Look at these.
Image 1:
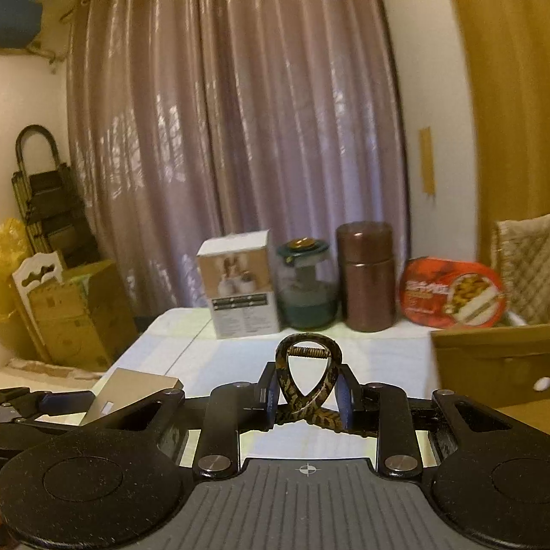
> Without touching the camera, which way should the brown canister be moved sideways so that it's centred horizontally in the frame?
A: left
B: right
A: left
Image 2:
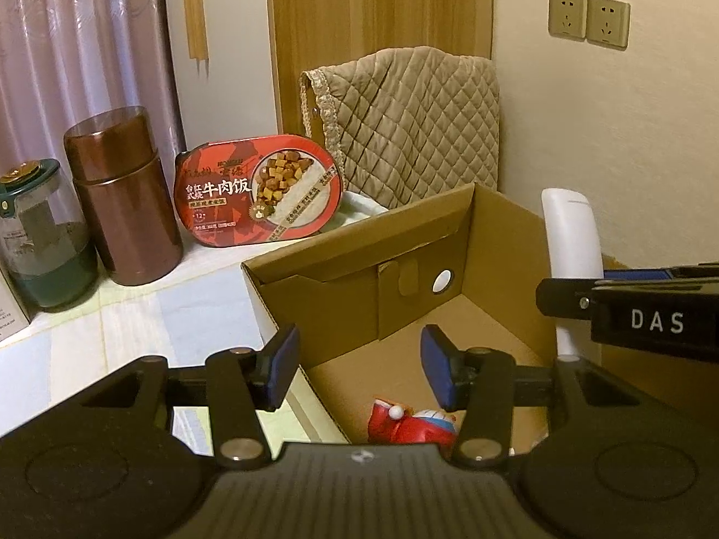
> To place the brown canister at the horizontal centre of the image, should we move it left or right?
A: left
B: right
B: right
